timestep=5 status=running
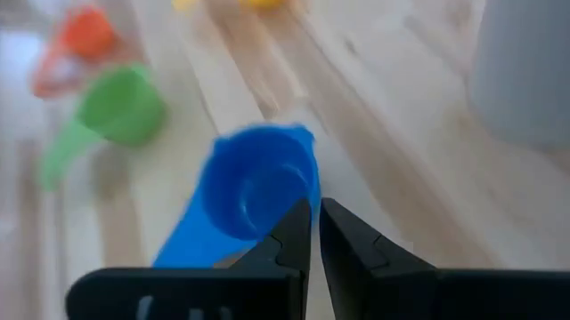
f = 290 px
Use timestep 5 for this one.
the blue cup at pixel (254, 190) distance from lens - 21.6 cm
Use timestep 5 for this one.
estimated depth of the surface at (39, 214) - 27.7 cm
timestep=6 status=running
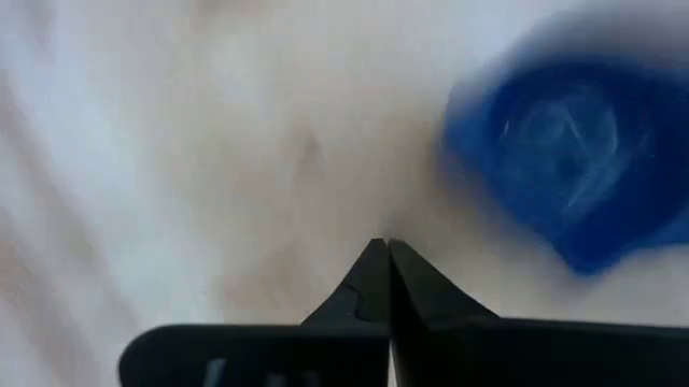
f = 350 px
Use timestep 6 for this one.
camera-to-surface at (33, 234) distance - 12.9 cm
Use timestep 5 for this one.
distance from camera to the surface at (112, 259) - 23.8 cm
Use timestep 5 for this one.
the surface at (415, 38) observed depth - 25.6 cm
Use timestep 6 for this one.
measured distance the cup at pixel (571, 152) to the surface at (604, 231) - 2.6 cm
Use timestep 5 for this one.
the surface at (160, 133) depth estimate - 28.2 cm
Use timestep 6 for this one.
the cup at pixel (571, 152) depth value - 10.2 cm
